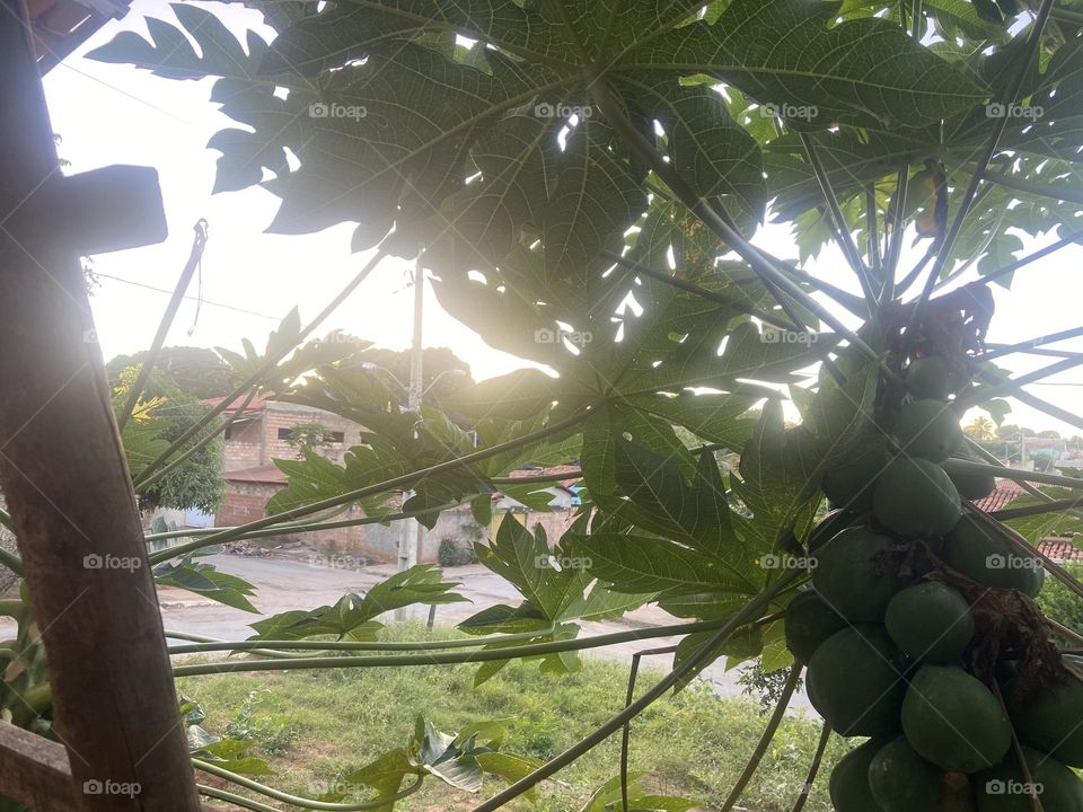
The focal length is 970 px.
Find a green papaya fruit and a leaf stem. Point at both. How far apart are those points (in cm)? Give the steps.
Green papaya fruit: at (857, 681), depth ~ 120.0 cm
Leaf stem: at (457, 654), depth ~ 131.3 cm
Gap across the image ~ 50.5 cm
Depth gap = 131.3 - 120.0 = 11.3 cm
Total distance = sqrt(gap across the image**2 + depth gap**2) = sqrt(50.5**2 + 11.3**2) = 51.7 cm
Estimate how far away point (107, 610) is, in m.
1.198
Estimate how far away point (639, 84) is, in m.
1.231
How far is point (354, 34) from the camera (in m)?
1.220
